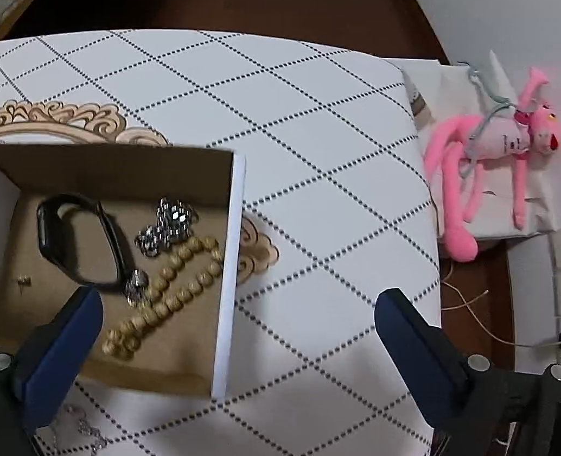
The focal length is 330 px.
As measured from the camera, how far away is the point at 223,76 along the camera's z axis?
0.881 feet

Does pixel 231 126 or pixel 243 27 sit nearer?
pixel 231 126

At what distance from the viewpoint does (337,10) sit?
1020 mm

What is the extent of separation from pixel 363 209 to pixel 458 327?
0.621 meters

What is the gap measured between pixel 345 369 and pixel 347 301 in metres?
0.047

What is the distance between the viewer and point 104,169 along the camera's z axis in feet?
0.579

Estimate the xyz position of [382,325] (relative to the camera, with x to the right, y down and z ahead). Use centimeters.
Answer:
(3.5, 3.3, 10.7)

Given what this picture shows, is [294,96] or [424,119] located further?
[424,119]

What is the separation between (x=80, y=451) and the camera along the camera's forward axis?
156 mm

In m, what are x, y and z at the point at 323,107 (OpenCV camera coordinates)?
(0.038, -0.102, 0.273)

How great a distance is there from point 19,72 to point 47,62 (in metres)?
0.035

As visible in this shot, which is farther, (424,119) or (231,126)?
(424,119)

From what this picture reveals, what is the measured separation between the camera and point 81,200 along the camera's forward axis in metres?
0.192

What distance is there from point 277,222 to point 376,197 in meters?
0.081

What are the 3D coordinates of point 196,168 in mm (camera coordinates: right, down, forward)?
(-46, -33, 179)

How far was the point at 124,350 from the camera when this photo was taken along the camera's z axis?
0.179m

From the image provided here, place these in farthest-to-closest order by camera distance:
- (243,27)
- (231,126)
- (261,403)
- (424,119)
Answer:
(243,27)
(424,119)
(231,126)
(261,403)

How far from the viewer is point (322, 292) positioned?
22.0cm

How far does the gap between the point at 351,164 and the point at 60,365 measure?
0.775ft

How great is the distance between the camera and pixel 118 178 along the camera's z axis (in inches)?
7.34

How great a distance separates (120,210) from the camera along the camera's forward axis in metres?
0.212

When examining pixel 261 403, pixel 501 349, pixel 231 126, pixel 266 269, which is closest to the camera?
pixel 261 403

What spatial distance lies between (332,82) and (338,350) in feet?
0.738
